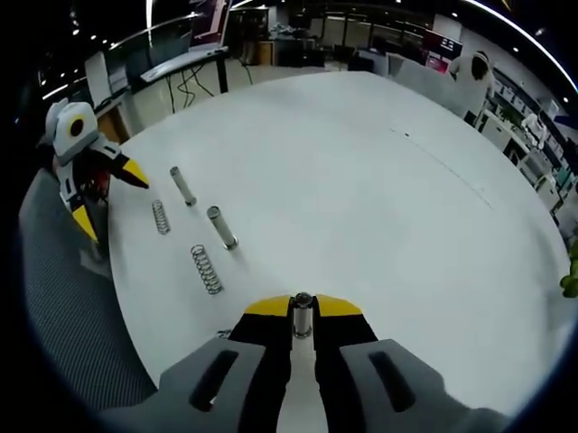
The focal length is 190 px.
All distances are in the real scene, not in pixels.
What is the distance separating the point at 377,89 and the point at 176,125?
69.1cm

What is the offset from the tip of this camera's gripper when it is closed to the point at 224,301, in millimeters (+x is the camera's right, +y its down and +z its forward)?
(-71, 20, 34)

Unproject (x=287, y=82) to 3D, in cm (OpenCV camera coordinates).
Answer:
(-2.6, -45.1, 53.8)

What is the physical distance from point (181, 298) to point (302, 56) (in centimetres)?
487.3

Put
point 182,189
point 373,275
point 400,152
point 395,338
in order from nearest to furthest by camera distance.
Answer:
point 395,338 < point 373,275 < point 182,189 < point 400,152

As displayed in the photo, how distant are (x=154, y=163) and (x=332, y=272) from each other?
36.0 centimetres

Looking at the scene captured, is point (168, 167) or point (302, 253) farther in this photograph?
point (168, 167)

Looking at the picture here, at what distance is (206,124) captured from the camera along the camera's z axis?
362 millimetres

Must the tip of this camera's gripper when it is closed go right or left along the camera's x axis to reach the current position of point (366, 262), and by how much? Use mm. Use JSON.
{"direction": "right", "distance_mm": 70}

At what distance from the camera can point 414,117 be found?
0.449 m

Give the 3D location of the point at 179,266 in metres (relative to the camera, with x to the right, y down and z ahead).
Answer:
(-0.127, 0.057, 0.177)

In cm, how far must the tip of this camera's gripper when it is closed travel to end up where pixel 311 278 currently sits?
5.2

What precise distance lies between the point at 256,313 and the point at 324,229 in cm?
13.8

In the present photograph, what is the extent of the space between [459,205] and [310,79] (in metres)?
0.623

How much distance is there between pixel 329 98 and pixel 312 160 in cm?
29.9

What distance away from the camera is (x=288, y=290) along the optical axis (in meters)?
0.169

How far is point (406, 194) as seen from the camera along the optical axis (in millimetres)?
249

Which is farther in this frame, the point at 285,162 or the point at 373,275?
the point at 285,162

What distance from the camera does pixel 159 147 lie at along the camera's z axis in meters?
0.318

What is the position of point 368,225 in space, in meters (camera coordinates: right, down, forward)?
(0.087, 0.013, 0.214)

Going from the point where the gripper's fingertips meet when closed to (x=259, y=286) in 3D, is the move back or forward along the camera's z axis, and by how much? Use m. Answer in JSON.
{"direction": "forward", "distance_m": 0.045}

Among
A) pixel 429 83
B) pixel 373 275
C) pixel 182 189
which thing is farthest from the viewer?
pixel 429 83

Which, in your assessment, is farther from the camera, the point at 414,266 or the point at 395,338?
the point at 414,266

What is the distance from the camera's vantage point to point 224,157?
0.937 feet

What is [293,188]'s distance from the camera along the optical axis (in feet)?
0.810

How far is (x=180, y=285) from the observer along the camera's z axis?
0.165 m

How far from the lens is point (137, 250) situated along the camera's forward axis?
0.604 ft
